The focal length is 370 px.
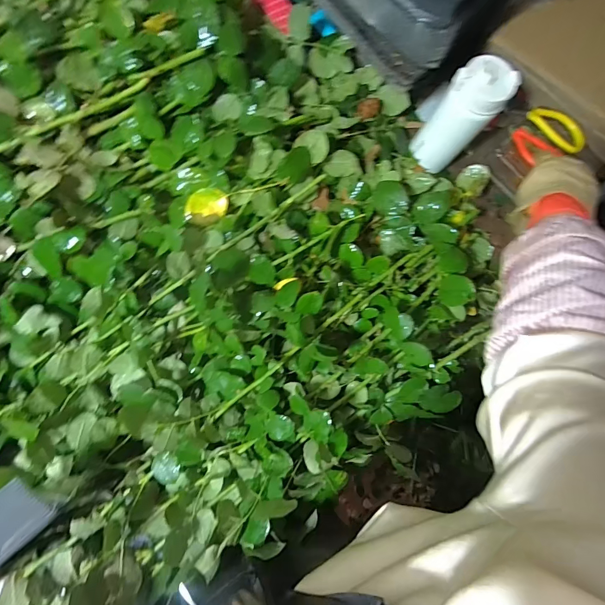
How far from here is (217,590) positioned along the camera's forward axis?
399 mm

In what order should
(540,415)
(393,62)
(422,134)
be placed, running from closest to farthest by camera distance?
(540,415)
(393,62)
(422,134)

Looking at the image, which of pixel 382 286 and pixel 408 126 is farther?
pixel 408 126

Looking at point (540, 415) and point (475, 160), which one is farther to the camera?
point (475, 160)

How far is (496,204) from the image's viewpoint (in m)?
0.668

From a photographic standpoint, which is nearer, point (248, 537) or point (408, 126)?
point (248, 537)

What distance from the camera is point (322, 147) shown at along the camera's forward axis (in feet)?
1.702

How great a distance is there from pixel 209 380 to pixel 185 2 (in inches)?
18.96

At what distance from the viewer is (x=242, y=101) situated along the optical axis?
0.516m

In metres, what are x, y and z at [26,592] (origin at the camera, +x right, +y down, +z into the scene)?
(-0.294, 0.309, 0.395)

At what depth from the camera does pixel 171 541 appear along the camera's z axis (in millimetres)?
410

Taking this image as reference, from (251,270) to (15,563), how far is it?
1.342 feet

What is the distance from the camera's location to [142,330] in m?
0.481

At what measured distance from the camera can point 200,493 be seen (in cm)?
44.7

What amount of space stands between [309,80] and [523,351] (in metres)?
0.517

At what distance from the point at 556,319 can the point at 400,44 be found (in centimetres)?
41.9

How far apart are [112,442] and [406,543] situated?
36.4 cm

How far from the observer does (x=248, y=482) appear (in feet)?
1.472

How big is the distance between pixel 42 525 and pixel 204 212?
37.9cm

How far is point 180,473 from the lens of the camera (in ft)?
1.434

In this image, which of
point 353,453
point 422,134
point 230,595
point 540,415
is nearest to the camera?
point 540,415

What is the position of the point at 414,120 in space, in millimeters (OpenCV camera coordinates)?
(197, -319, 648)

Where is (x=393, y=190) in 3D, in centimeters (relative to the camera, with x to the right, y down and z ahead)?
(13.9, -17.0, 56.2)
